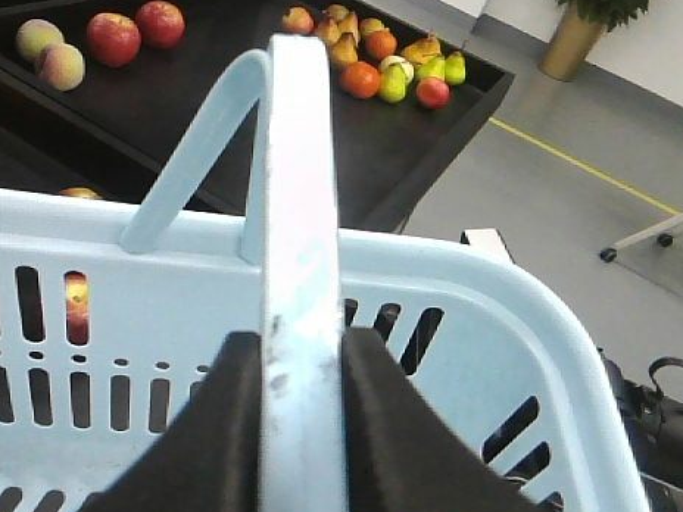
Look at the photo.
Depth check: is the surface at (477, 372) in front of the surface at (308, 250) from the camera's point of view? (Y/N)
N.
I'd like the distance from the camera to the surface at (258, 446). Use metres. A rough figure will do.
0.10m.
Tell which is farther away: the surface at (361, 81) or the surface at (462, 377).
The surface at (361, 81).
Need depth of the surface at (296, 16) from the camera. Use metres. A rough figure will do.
1.69m.
